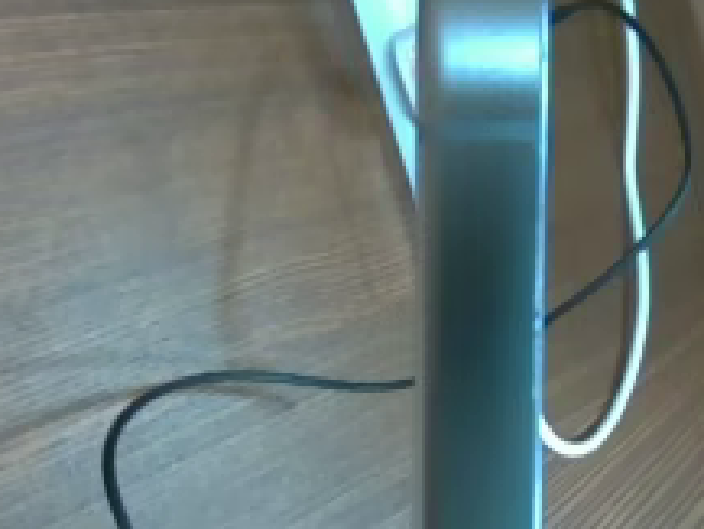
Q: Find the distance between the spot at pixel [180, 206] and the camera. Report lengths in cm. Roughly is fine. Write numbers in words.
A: Forty-four centimetres
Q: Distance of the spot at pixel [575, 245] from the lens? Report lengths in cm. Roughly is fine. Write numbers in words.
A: Sixty-five centimetres
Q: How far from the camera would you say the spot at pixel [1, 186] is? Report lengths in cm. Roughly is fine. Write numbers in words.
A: Thirty-nine centimetres
